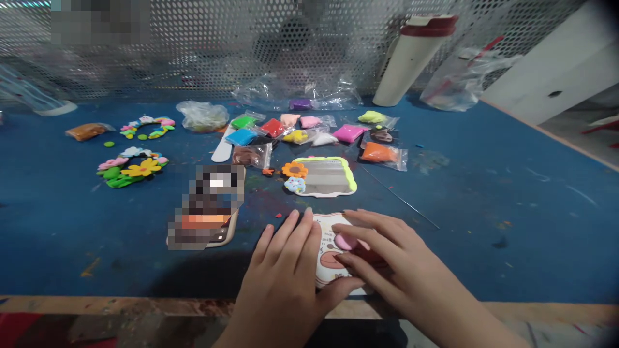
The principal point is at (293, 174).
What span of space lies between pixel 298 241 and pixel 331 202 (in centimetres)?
9.3

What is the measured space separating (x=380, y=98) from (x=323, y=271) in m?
0.515

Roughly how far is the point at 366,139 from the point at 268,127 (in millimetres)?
204

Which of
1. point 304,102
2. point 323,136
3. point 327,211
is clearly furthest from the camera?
point 304,102

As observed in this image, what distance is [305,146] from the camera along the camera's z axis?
315 millimetres

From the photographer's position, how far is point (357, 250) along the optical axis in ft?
0.578

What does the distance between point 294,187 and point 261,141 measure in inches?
5.57

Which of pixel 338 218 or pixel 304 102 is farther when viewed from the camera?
pixel 304 102

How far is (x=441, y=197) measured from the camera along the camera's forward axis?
0.231 m

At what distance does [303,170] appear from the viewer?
10.10 inches

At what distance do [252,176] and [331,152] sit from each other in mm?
161

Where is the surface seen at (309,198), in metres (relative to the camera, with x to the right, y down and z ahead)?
(0.024, 0.049, 0.232)

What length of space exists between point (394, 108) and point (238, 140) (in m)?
0.427

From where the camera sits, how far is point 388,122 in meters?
0.346

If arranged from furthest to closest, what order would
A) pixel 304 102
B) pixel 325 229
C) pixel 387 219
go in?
pixel 304 102 → pixel 325 229 → pixel 387 219

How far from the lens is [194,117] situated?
0.340m

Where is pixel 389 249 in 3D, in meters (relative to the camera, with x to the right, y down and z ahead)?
(0.086, 0.090, 0.138)

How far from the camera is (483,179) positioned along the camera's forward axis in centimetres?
25.1

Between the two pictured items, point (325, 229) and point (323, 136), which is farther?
point (323, 136)

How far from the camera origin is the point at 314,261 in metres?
0.147

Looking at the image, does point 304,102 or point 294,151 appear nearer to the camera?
point 294,151

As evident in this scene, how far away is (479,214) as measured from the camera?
0.693 ft

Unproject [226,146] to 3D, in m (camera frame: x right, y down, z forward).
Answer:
(-0.138, -0.075, 0.313)
